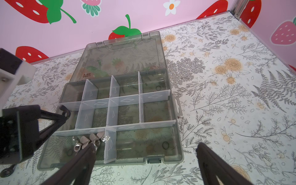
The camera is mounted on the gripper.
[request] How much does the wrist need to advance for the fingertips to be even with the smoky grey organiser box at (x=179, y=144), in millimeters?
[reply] 72
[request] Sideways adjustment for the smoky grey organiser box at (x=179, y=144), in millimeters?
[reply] right 65
